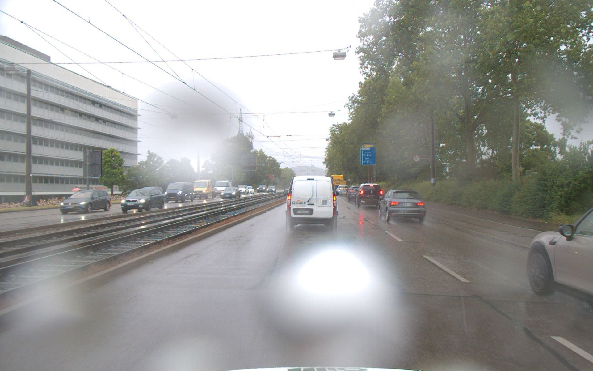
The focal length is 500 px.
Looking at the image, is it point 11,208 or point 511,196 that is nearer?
point 511,196

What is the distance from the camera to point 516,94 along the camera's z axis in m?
23.3

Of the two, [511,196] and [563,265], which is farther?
[511,196]

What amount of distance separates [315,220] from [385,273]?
7170mm

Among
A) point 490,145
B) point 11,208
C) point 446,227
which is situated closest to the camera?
point 446,227

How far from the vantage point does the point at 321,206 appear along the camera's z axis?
52.2 feet

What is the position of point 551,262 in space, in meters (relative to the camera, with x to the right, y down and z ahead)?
(3.59, 1.10, 7.16)

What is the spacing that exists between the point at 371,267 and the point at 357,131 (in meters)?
50.5

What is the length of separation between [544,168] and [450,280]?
16254 millimetres

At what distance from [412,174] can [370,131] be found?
6818mm

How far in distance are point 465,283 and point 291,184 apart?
336 inches

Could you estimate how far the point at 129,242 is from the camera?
15.9m

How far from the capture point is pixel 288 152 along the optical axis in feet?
52.1

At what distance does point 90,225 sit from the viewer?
22.3 metres

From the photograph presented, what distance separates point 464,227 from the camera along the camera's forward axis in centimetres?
1948

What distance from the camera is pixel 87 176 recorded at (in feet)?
179

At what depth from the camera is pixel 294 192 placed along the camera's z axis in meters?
16.0

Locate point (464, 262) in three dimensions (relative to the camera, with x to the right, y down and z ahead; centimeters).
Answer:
(344, 159, 1047)

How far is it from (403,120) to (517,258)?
42.1m

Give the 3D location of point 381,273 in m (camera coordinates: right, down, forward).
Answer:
(1.42, 1.53, 8.81)

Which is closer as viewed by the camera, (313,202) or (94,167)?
(313,202)

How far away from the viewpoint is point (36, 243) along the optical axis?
53.5 ft

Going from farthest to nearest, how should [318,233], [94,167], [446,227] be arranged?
[94,167], [446,227], [318,233]
